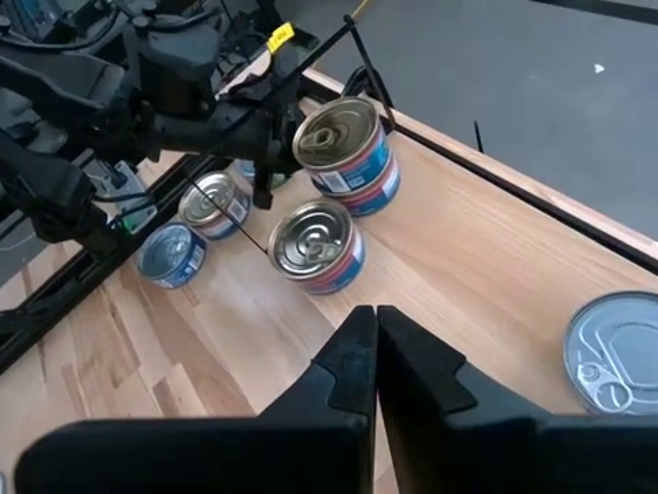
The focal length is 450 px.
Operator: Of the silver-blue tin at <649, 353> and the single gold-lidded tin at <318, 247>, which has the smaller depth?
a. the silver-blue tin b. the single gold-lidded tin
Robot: a.
